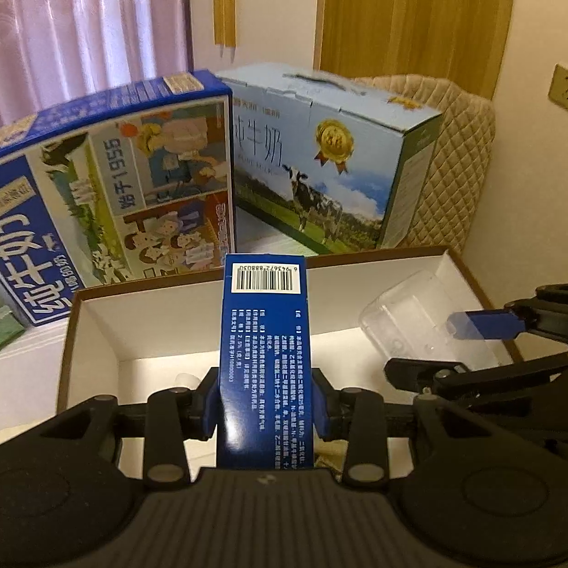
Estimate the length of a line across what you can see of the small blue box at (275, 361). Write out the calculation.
Real size: about 3.7 cm
Endpoints: (219, 361), (310, 361)
Size in pixels = 310 - 219 = 91 px
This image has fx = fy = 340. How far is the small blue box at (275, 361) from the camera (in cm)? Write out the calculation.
Depth = focal length * real size / size in pixels = 340 * 3.7 / 91 = 13.8 cm
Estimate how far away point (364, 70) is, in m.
0.442
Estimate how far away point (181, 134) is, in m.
0.272
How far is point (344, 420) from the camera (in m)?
0.102
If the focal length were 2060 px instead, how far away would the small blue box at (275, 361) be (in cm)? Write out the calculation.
Depth = focal length * real size / size in pixels = 2060 * 3.7 / 91 = 83.8 cm
